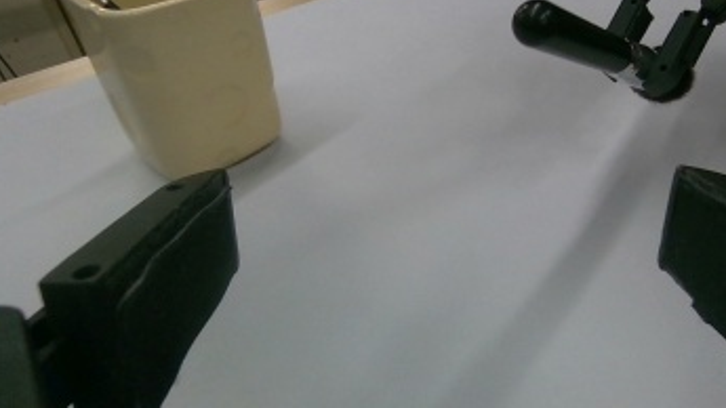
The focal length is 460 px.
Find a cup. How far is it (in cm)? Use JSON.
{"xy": [182, 62], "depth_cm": 23.0}
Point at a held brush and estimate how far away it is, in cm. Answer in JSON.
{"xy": [571, 34], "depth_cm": 16.2}
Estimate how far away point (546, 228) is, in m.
0.249
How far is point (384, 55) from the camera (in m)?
0.412
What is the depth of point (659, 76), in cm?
21.8
